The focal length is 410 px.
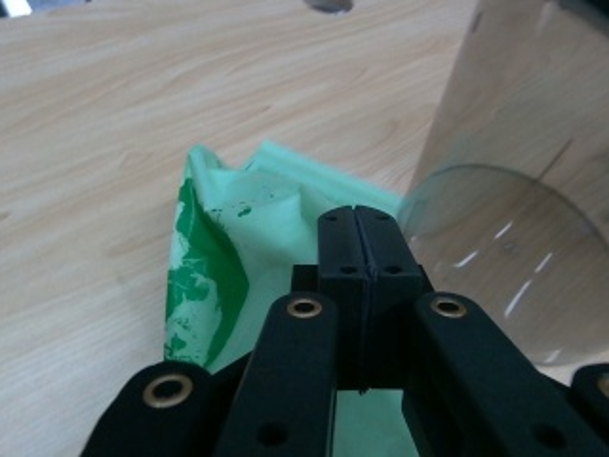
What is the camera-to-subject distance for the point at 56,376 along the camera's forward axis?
0.18 metres

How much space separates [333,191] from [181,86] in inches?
5.60

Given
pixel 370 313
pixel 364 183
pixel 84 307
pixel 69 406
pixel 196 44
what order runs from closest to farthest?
pixel 370 313 < pixel 69 406 < pixel 84 307 < pixel 364 183 < pixel 196 44

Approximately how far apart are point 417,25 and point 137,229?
1.070 ft

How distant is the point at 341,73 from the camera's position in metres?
0.34

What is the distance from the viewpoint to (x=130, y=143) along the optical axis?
26.9 centimetres

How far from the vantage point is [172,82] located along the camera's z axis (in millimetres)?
308

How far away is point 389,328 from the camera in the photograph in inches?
3.27

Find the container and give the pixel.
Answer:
(528,191)

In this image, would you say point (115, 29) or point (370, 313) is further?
point (115, 29)

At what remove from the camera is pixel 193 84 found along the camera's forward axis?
30.9cm

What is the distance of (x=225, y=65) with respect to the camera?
32.6 centimetres

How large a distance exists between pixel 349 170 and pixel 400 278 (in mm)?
201

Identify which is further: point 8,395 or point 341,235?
point 8,395

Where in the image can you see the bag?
(233, 229)

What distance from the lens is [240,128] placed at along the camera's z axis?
28.7 centimetres

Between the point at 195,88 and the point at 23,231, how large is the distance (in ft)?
0.49

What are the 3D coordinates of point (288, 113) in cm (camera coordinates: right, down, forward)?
(-1.2, -8.4, 30.2)

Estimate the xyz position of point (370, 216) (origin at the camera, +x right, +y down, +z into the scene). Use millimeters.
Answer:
(19, -4, 120)
